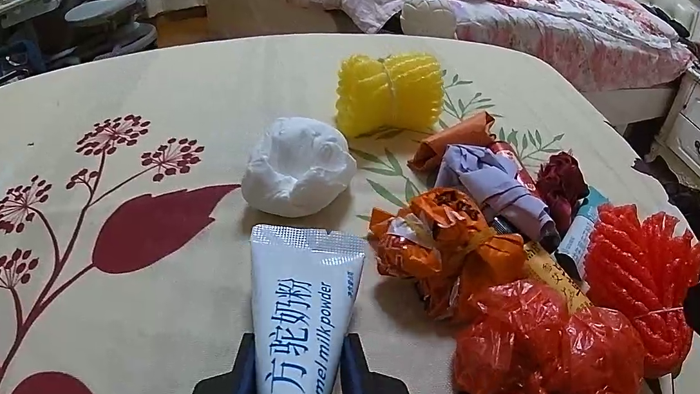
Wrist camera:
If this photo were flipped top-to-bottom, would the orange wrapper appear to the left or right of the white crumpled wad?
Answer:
right
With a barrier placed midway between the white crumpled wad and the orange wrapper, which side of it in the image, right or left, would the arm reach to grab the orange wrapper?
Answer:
right
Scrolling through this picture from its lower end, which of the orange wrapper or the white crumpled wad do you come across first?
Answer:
the orange wrapper
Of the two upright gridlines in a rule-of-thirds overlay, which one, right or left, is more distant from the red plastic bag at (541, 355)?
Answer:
left
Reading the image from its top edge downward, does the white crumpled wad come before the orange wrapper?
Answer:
yes
